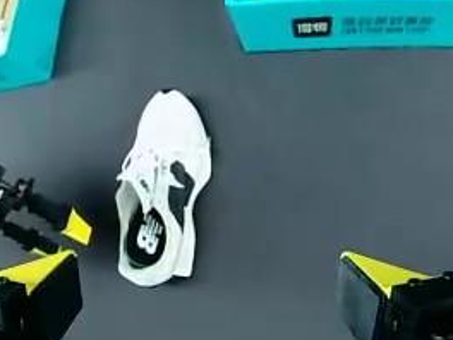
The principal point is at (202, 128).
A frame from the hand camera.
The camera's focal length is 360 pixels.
Input: What is the camera-relative position of the shoe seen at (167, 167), in m, with the axes x forward, y right, z down?
Output: [0.487, -0.060, 0.055]
